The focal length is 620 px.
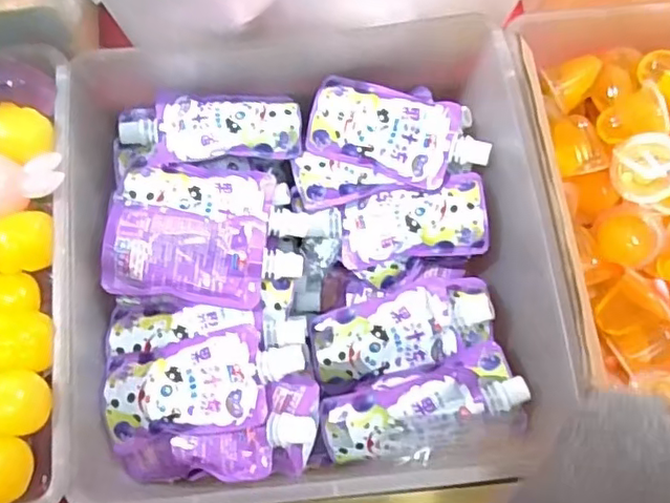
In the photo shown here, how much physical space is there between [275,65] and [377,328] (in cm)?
20.4

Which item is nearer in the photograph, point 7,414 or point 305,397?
point 7,414

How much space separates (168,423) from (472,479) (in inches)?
7.21

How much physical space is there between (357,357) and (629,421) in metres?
0.20

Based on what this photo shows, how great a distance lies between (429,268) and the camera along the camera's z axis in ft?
1.56

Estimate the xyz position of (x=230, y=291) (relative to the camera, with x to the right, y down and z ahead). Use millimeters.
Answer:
(-71, 27, 417)

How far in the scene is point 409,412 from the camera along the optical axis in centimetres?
38.7

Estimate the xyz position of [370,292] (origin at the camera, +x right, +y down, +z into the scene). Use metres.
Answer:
(0.026, 0.031, 0.466)

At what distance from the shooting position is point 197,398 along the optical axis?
1.252 feet

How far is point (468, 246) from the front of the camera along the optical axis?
441mm

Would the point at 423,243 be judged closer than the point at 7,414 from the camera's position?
No

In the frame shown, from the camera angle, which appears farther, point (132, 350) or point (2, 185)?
point (132, 350)

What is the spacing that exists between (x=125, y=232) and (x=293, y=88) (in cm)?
17.3

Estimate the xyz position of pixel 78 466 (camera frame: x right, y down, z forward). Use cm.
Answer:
(-14.2, 11.9, 33.6)

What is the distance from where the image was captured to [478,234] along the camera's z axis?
1.432ft

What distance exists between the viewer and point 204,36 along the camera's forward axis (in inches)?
16.22

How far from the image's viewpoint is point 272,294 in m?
0.42

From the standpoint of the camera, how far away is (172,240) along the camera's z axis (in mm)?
404

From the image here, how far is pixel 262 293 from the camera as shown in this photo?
42.2 cm

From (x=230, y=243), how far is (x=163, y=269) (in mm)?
47

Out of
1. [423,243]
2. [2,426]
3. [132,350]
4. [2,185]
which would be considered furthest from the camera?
[423,243]

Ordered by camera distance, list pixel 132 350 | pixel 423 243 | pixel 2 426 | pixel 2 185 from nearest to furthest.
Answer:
pixel 2 426, pixel 2 185, pixel 132 350, pixel 423 243

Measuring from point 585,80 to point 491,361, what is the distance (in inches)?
8.67
